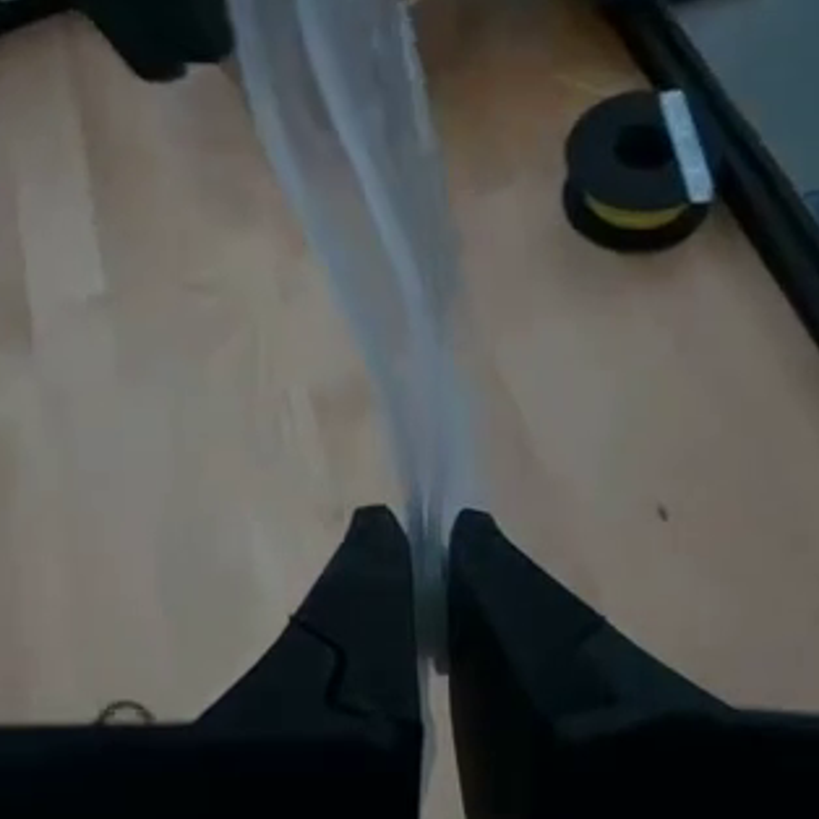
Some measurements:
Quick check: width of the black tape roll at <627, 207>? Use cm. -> The black tape roll at <627, 207> is roughly 5.3 centimeters across.
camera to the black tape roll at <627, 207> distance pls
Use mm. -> Relative to the camera, the black tape roll at <627, 207> sits at a depth of 369 millimeters.
